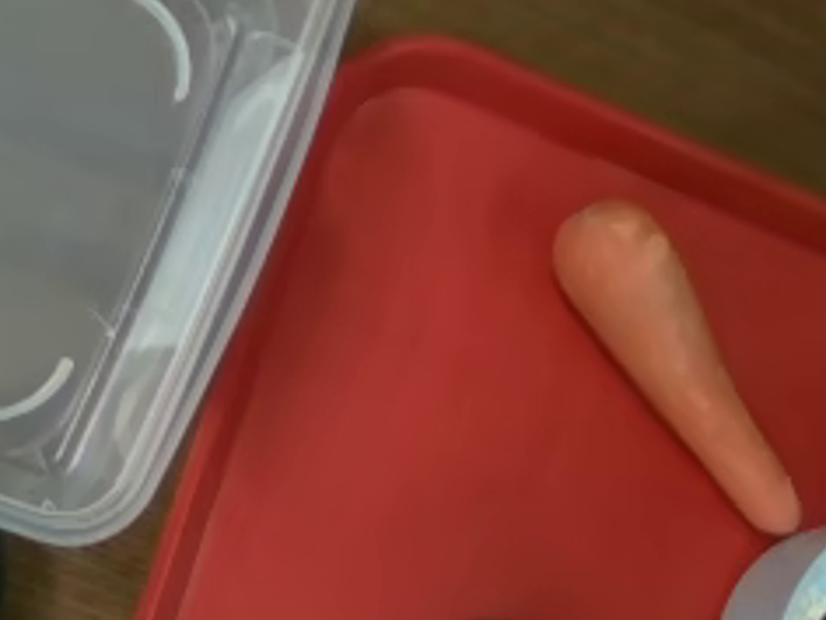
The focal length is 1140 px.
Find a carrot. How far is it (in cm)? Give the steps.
Location: (621, 267)
Opposite edges: (582, 214), (792, 529)
Size in the image = sqrt((792 - 582)^2 + (529 - 214)^2) = 379 px
True size ≈ 13.1 cm
Distance = focal length * true size / size in the image = 1140 * 13.1 / 379 = 39.4 cm
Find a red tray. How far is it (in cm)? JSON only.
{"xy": [442, 481], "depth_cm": 37.2}
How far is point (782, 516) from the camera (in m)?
0.38
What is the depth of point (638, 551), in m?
0.39
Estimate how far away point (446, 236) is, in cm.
38.5
